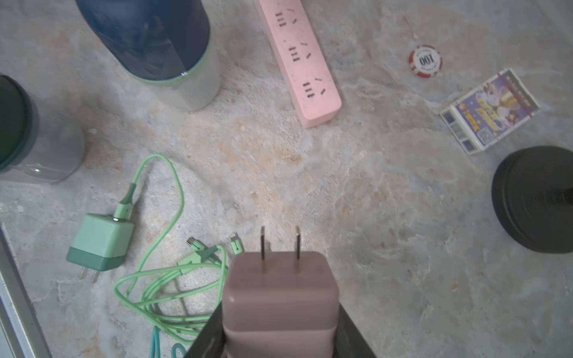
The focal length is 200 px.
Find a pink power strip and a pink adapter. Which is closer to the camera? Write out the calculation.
Pink power strip: pixel (302, 61), depth ~ 22.6 cm
Pink adapter: pixel (280, 298), depth ~ 6.5 cm
Depths: 6.5 < 22.6
Answer: pink adapter
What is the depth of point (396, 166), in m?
0.241
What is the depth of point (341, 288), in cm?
22.3
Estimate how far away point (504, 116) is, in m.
0.231
